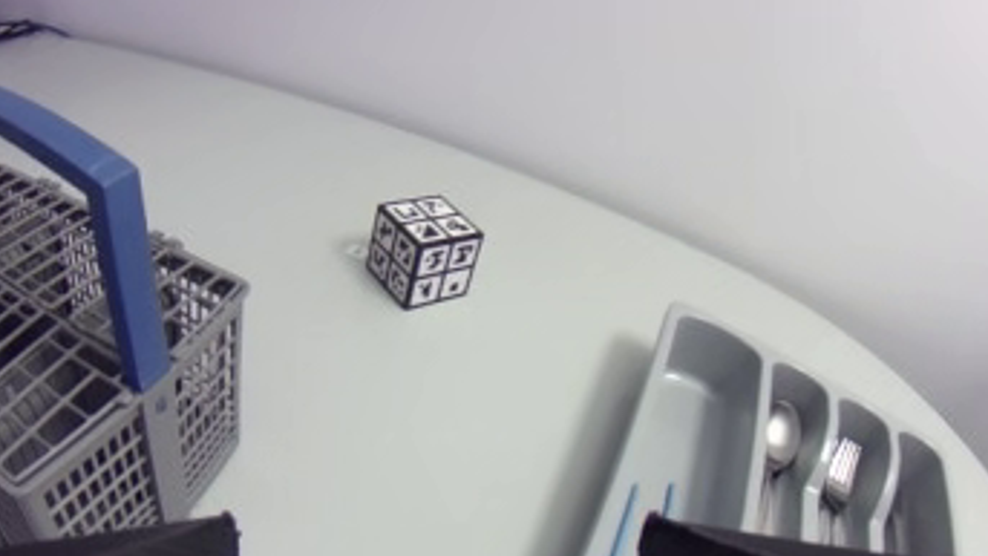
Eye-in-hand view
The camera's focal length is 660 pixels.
Teleop here, how wide is the cube near (424,237) so I can set the jaws in inches? Answer: Something like 3.3 inches.
Order the basket near (41,326) and the cube near (424,237) by distance to the camera: which is closest? Answer: The closer one is the basket.
